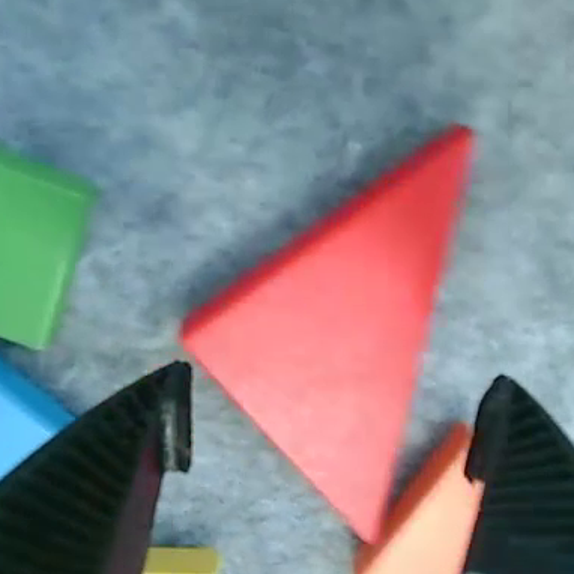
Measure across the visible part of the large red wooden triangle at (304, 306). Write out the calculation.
True size ≈ 4.0 cm
Opposite edges: (229, 288), (426, 337)
Size in pixels = √((426 - 229)² + (337 - 288)²) = 203 px
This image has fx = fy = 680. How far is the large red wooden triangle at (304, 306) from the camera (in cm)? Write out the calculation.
Depth = focal length × true size / size in pixels = 680 × 4.0 / 203 = 13.4 cm
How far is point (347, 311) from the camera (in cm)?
13.3
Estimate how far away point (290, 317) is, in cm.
13.3
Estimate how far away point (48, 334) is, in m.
0.137
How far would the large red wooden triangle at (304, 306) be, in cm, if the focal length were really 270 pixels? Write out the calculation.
Depth = focal length × true size / size in pixels = 270 × 4.0 / 203 = 5.3 cm
